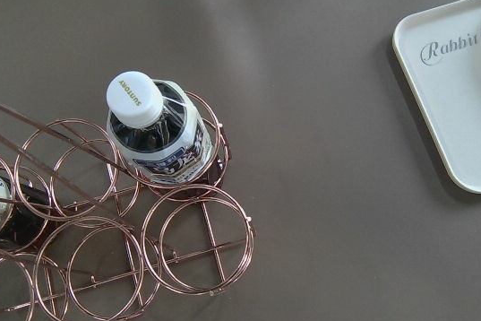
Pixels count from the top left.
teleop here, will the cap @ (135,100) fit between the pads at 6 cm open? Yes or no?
yes
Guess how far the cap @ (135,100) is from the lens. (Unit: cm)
24.6 cm
